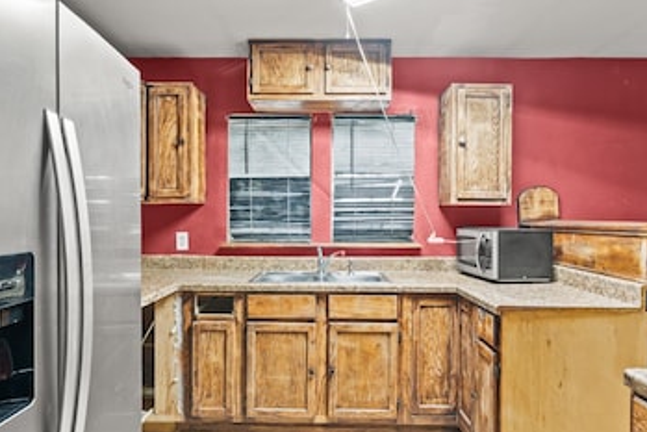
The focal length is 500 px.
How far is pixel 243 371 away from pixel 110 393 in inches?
62.2

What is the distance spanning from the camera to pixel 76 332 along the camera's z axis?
1.15 metres

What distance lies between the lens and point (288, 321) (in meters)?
2.99

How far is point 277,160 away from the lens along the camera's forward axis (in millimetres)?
3722

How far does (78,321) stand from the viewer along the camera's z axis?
1.17 metres

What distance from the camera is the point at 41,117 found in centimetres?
109

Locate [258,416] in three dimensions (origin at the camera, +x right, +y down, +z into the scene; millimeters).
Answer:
(-376, 1174, 2957)

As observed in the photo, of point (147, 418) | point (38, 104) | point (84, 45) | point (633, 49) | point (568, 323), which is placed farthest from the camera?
point (633, 49)

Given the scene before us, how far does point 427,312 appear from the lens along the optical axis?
296cm

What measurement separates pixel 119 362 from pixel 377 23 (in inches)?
94.5

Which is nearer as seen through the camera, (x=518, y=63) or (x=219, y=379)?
(x=219, y=379)

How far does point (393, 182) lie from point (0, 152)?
294 cm

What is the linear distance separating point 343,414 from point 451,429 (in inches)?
25.7

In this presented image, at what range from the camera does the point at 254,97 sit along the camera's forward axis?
129 inches

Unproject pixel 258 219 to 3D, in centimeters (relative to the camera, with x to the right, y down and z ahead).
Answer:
(-48, 3, 375)

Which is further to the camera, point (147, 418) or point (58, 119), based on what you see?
point (147, 418)

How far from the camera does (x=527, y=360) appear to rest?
7.23ft

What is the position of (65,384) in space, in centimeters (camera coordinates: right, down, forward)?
(-57, 37, 113)

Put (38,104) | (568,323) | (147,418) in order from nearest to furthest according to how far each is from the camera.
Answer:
1. (38,104)
2. (568,323)
3. (147,418)

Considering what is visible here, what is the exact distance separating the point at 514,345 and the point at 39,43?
6.78 feet

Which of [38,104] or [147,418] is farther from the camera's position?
[147,418]

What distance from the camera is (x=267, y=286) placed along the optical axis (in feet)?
9.84

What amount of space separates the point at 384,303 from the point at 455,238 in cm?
97
